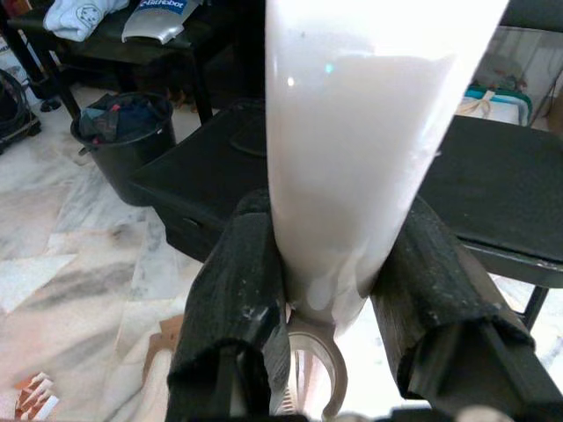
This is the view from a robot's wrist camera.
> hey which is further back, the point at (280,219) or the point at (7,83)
The point at (7,83).
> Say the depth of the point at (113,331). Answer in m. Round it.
Approx. 0.85 m.
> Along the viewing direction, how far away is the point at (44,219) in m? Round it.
Approx. 1.11 m.
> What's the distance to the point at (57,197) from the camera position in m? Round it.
Approx. 1.18 m.
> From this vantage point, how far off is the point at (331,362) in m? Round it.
Approx. 0.08 m.
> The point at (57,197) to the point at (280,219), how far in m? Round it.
Approx. 1.35 m.
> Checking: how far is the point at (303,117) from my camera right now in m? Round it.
Approx. 0.07 m.
